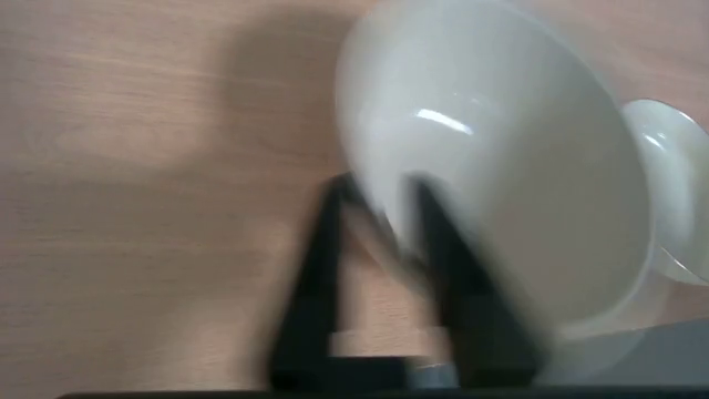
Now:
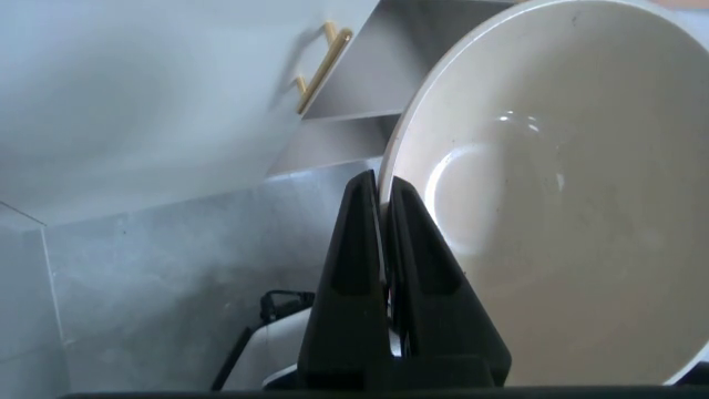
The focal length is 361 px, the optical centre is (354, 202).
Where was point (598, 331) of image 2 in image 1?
out of view
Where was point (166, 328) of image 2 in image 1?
out of view
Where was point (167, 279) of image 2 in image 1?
out of view
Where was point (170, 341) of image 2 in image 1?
out of view
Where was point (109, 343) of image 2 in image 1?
out of view
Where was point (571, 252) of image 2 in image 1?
out of view
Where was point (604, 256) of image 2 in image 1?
out of view
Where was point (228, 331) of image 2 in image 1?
out of view
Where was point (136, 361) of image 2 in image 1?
out of view
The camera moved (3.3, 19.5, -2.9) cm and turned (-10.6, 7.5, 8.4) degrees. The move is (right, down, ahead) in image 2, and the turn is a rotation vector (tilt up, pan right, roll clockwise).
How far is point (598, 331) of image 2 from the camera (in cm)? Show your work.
Same point in image 1: out of view, so can't triangulate
Estimated depth ≈ 15.0 cm
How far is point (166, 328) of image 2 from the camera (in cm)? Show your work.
Same point in image 1: out of view, so can't triangulate
Estimated depth ≈ 78.1 cm
